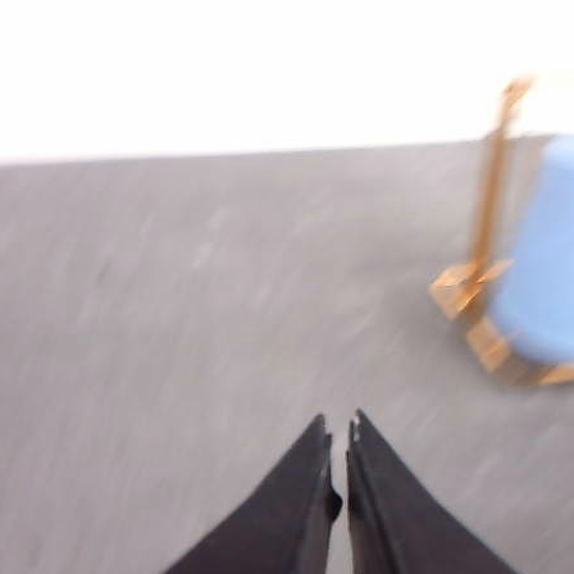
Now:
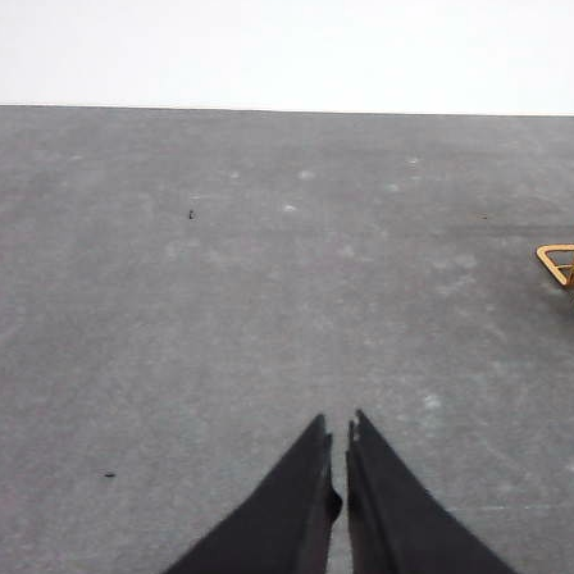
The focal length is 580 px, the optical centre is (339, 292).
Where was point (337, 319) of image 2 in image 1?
[253, 367]
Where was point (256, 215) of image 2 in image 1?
[168, 267]
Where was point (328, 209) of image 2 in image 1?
[239, 255]
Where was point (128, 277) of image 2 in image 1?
[40, 344]
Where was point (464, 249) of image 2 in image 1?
[369, 285]
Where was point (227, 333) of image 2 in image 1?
[146, 393]
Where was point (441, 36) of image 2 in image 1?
[334, 78]
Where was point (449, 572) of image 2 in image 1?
on the gripper
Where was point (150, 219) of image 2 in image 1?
[58, 280]
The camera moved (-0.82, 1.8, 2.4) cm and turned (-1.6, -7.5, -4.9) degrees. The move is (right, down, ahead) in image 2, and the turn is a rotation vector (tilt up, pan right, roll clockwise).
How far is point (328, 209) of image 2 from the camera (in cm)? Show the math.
Match in image 1: (239, 255)
Lens distortion: small
Without the rotation = (239, 255) rotated by (1.6, 7.5, 4.9) degrees = (320, 234)
Parallax in y = 234 - 209 = 25 px
Pixels from centre = 234 - 292 = -58 px
Depth = (focal length · move down - pixels from centre · move ahead) / parallax = (580 · 1.8 - (-58) · 2.4) / 25 = (1044 - (-139.2)) / 25 = 1183.2 / 25 = 47.3 cm
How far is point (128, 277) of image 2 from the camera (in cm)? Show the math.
Match in image 1: (40, 344)
Lens distortion: small
Without the rotation = (40, 344) rotated by (1.6, 7.5, 4.9) degrees = (128, 304)
Parallax in y = 304 - 277 = 27 px
Pixels from centre = 304 - 292 = 12 px
Depth = (focal length · move down - pixels from centre · move ahead) / parallax = (580 · 1.8 - 12 · 2.4) / 27 = (1044 - 28.8) / 27 = 1015.2 / 27 = 37.6 cm
